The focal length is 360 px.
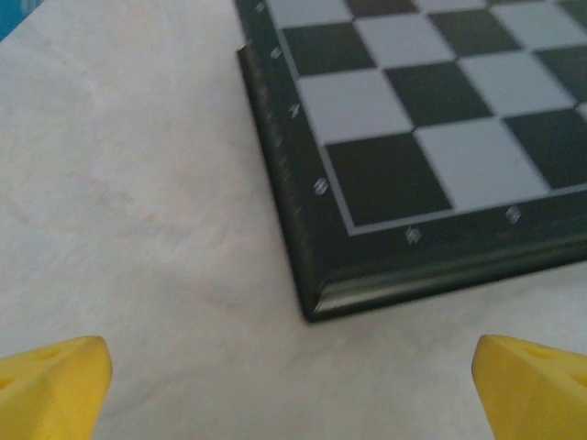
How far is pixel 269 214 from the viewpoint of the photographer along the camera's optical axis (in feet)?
0.567

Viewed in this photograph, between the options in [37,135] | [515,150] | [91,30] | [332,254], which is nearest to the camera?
[332,254]

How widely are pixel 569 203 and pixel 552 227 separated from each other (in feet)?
0.044

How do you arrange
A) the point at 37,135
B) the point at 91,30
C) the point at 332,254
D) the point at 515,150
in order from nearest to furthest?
the point at 332,254 < the point at 515,150 < the point at 37,135 < the point at 91,30

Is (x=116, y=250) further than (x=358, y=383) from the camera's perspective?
Yes

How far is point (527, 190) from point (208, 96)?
16.9 cm

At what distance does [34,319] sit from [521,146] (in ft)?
0.690

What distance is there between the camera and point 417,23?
0.616 ft

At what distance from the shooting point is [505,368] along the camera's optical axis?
8.1 centimetres

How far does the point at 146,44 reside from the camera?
235mm

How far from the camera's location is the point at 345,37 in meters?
0.179

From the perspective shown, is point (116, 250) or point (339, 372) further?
point (116, 250)

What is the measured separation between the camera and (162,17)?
0.822 feet

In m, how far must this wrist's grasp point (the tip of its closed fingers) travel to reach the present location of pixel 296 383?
0.050

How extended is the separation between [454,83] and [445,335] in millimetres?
112

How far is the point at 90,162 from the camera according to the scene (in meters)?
0.184

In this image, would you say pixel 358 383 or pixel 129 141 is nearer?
pixel 358 383

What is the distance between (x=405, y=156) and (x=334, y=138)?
1.14 inches

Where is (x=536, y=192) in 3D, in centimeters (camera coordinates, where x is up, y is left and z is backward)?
(1.1, -9.4, -13.5)

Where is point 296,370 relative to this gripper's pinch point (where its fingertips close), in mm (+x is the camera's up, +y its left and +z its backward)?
(-22, -2, -45)

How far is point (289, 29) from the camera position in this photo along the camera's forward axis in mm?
180

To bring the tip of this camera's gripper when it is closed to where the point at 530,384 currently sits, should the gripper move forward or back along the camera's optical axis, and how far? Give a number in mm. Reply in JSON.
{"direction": "back", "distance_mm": 19}

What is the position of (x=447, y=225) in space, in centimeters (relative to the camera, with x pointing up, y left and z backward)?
(-0.1, -5.6, -12.6)

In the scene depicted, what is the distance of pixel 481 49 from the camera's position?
17.8cm

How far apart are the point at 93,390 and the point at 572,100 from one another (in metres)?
0.215

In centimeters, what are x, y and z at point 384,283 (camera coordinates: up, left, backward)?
(-2.3, -3.5, -13.2)

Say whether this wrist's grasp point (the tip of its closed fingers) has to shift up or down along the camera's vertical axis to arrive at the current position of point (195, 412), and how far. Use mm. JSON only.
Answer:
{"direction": "down", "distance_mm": 34}
